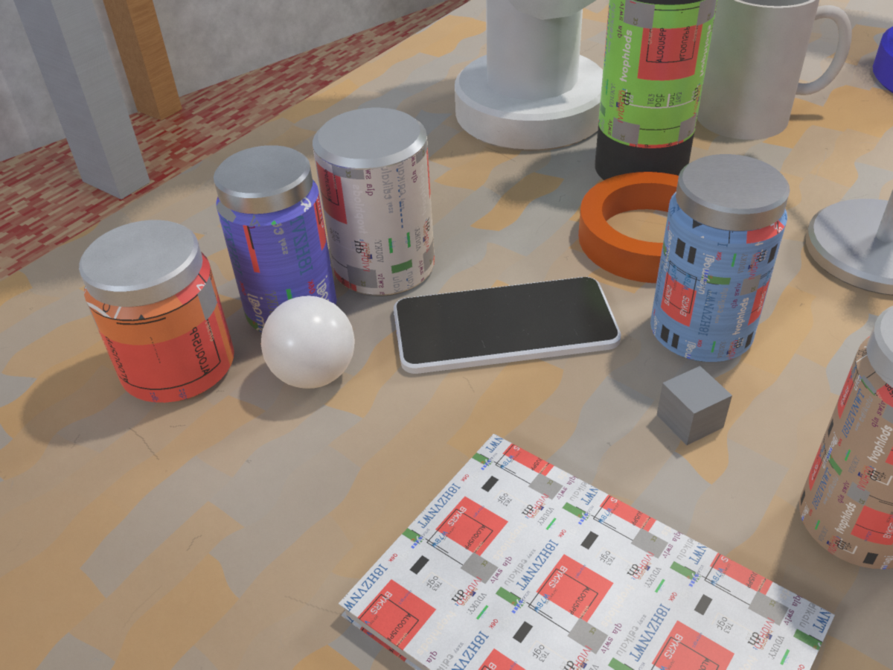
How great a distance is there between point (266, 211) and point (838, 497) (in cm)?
34.2

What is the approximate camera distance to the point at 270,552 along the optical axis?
448mm

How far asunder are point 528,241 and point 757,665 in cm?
34.7

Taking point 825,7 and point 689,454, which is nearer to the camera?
point 689,454

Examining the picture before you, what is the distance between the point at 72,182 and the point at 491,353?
225.7 cm

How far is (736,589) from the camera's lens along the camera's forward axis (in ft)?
1.34

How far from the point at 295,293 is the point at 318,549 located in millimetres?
170

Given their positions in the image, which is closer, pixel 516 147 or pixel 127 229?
pixel 127 229

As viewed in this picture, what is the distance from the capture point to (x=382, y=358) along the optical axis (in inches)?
21.78

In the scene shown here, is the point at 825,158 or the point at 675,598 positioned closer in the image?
the point at 675,598

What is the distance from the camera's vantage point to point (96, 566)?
446 millimetres

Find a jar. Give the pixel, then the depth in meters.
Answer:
(273, 229), 0.507 meters

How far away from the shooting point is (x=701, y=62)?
0.62 meters

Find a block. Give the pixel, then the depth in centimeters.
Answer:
(693, 405), 47.6 centimeters

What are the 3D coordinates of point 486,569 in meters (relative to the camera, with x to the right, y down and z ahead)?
(0.020, 0.116, 0.423)

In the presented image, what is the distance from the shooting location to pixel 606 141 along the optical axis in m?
0.68

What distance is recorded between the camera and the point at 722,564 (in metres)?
0.42

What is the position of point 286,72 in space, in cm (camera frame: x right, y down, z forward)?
(-55.0, -90.0, 292.9)

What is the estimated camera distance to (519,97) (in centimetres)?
73.1
